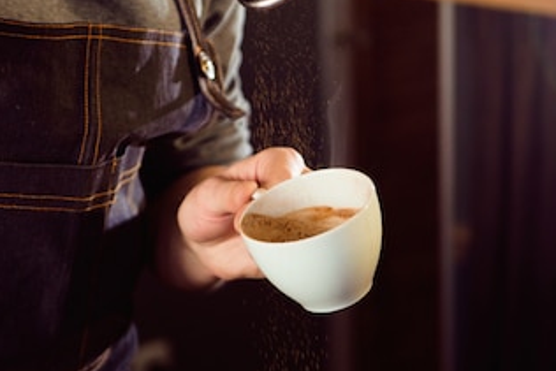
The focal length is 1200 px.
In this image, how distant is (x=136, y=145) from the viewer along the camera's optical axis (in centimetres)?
132

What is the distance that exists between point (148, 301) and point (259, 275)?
4.54 ft

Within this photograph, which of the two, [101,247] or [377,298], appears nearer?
[101,247]

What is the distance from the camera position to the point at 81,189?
1.25m

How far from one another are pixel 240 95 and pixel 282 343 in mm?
431

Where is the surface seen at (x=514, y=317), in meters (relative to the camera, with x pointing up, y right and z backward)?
(-0.31, 0.55, -2.88)

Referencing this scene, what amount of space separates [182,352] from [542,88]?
3.30 ft

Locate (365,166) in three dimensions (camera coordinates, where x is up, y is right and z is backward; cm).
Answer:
(5, 22, -314)

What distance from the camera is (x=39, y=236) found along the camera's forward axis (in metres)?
1.25

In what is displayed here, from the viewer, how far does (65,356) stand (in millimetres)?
1326

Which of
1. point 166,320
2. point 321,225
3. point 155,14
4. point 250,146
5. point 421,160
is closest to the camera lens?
point 321,225

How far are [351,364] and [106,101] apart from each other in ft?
6.20

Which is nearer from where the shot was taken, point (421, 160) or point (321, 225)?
point (321, 225)

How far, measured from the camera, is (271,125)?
119cm

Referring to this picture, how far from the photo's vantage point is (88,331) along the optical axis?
1.35 metres

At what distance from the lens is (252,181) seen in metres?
1.21

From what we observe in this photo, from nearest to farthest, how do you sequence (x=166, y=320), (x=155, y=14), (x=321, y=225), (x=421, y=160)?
(x=321, y=225) < (x=155, y=14) < (x=166, y=320) < (x=421, y=160)

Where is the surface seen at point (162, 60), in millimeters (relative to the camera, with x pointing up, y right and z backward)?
(135, -124, -1291)

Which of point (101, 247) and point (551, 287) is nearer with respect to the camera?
point (101, 247)

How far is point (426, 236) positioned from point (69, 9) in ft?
6.54

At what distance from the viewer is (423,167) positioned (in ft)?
10.3

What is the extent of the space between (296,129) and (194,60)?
26 cm

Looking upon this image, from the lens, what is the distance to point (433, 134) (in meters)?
3.10
